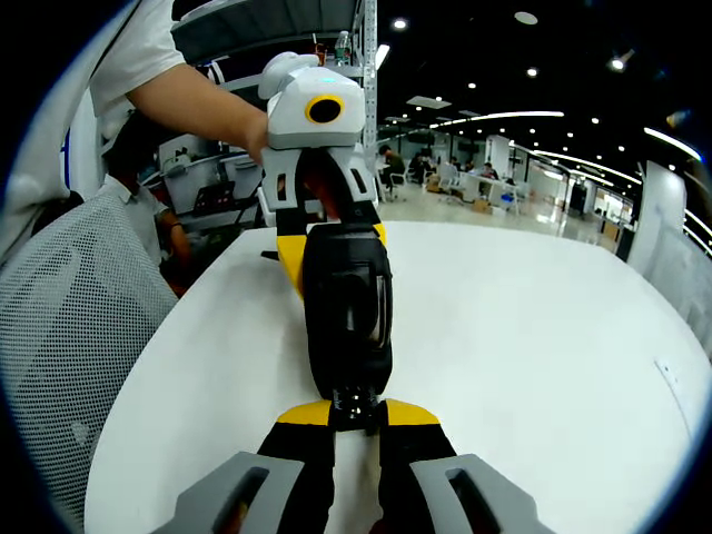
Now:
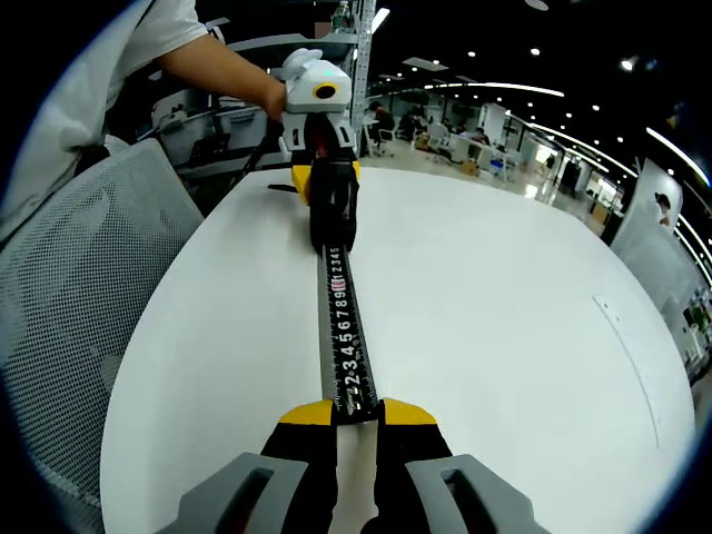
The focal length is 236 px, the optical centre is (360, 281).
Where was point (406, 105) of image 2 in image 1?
[414, 146]
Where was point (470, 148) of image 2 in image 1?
[480, 185]
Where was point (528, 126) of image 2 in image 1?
[532, 153]
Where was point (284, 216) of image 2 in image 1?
[277, 303]
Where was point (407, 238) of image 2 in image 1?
[455, 338]
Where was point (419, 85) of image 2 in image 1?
[425, 124]
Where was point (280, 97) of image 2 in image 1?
[263, 131]
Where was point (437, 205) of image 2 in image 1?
[479, 269]
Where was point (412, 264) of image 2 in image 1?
[469, 389]
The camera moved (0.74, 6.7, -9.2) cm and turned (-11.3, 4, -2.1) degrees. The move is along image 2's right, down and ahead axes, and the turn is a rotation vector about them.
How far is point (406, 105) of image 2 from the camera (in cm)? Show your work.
In image 1: (414, 146)
Lens distortion: too large to triangulate
Depth ≈ 434.0 cm
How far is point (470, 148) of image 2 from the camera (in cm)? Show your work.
In image 1: (480, 185)
Lens distortion: too large to triangulate
Depth ≈ 384.9 cm
